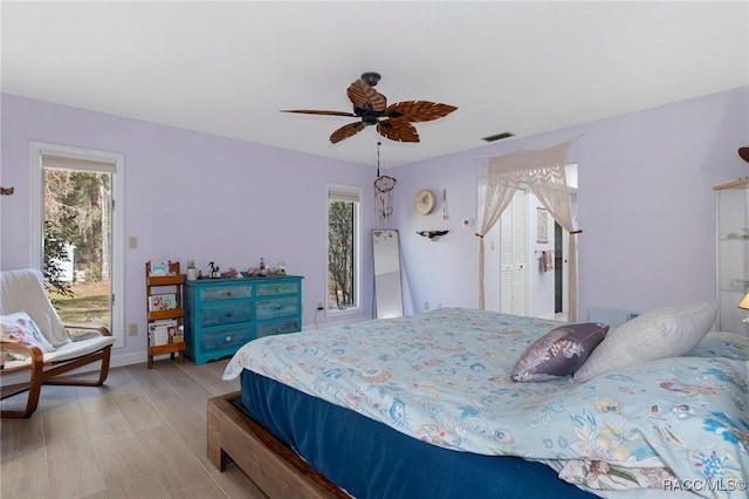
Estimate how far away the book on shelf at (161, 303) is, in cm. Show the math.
Endpoints: (148, 304), (177, 302)
Real size ≈ 30.2 cm
Apparent size = √((177 − 148)² + (304 − 302)²) = 29 px
Focal length ≈ 380 px
Distance = focal length × real size ÷ apparent size = 380 × 30.2 ÷ 29 = 395.7 cm
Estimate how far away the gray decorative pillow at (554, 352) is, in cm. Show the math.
Endpoints: (518, 382), (605, 324)
Real size ≈ 40.8 cm
Apparent size = √((605 − 518)² + (382 − 324)²) = 105 px
Distance = focal length × real size ÷ apparent size = 380 × 40.8 ÷ 105 = 147.7 cm
